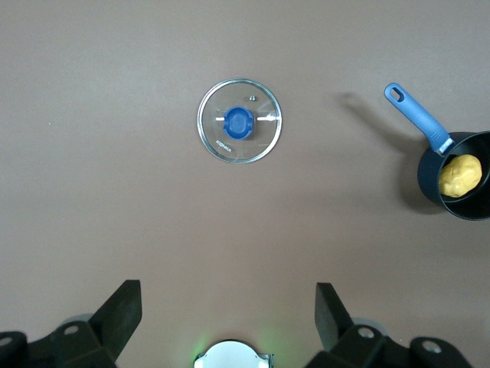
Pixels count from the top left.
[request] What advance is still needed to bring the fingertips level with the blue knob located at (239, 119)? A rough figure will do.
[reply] about 0.41 m
